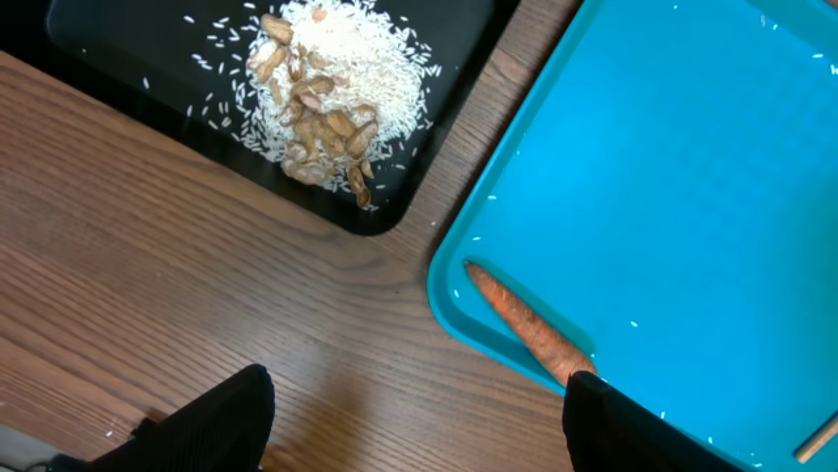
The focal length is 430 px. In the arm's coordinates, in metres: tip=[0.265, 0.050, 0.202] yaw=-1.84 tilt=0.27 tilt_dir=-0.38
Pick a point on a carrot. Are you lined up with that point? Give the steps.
Carrot: pixel (563, 359)
Where the gripper would land: (410, 230)
Error right in the image ≈ 0.107 m
Error up in the image ≈ -0.086 m
Image right, in the arm's axes = (cos(yaw), sin(yaw)) = (cos(-1.84), sin(-1.84)) = (-0.266, -0.964)
Image up, in the arm's axes = (-sin(yaw), cos(yaw)) = (0.964, -0.266)
Move = error right × image right + error up × image up = 0.107 × (-0.266, -0.964) + (-0.086) × (0.964, -0.266) = (-0.111, -0.080) m
New position = tip + move = (0.265, 0.050) + (-0.111, -0.080) = (0.154, -0.030) m
Distance to move = √((-0.111)² + (-0.080)²) = 0.137 m
Lined up (within 0.02 m)? 0.137 ≥ 0.02, so no
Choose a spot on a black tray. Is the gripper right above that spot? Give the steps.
Black tray: pixel (102, 43)
Where the gripper would land: (410, 230)
Error right in the image ≈ -0.198 m
Error up in the image ≈ 0.121 m
Image right, in the arm's axes = (cos(yaw), sin(yaw)) = (cos(-1.84), sin(-1.84)) = (-0.266, -0.964)
Image up, in the arm's axes = (-sin(yaw), cos(yaw)) = (0.964, -0.266)
Move = error right × image right + error up × image up = -0.198 × (-0.266, -0.964) + 0.121 × (0.964, -0.266) = (0.169, 0.159) m
New position = tip + move = (0.265, 0.050) + (0.169, 0.159) = (0.434, 0.209) m
Distance to move = √(0.169² + 0.159²) = 0.232 m
Lined up (within 0.02 m)? 0.232 ≥ 0.02, so no
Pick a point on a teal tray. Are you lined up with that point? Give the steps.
Teal tray: pixel (647, 216)
Where the gripper would land: (410, 230)
Error right in the image ≈ 0.167 m
Error up in the image ≈ 0.012 m
Image right, in the arm's axes = (cos(yaw), sin(yaw)) = (cos(-1.84), sin(-1.84)) = (-0.266, -0.964)
Image up, in the arm's axes = (-sin(yaw), cos(yaw)) = (0.964, -0.266)
Move = error right × image right + error up × image up = 0.167 × (-0.266, -0.964) + 0.012 × (0.964, -0.266) = (-0.033, -0.164) m
New position = tip + move = (0.265, 0.050) + (-0.033, -0.164) = (0.232, -0.114) m
Distance to move = √((-0.033)² + (-0.164)²) = 0.167 m
Lined up (within 0.02 m)? 0.167 ≥ 0.02, so no
